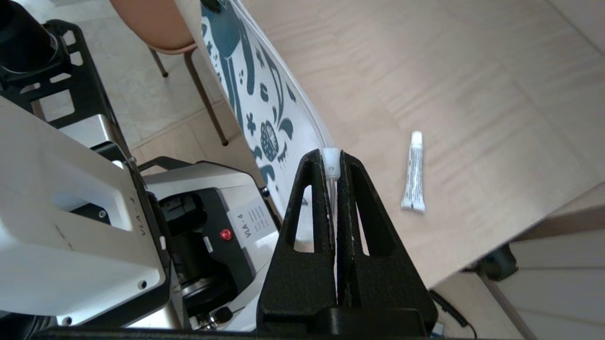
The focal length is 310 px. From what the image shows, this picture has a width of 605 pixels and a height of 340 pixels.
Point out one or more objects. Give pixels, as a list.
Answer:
- zip slider [331,162]

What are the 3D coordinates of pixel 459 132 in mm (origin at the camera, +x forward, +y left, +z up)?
(277, -142, 34)

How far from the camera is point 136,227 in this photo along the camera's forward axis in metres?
0.413

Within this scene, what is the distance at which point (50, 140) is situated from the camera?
30.4 cm

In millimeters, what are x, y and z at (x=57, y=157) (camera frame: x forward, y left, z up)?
(302, 249, 12)

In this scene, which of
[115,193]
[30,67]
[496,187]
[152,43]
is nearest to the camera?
[496,187]

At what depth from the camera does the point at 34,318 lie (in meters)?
0.374

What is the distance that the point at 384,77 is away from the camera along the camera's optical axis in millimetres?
305

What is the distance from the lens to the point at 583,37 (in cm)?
30.7

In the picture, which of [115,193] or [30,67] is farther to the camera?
[30,67]

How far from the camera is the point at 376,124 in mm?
287

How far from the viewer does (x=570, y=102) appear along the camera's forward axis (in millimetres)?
280

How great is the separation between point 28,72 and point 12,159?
0.392 metres

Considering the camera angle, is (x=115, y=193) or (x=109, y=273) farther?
(x=115, y=193)

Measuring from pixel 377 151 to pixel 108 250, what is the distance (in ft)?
0.961

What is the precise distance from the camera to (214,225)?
2.697ft

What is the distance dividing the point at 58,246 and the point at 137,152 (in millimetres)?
1125

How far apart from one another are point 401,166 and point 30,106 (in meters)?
0.610
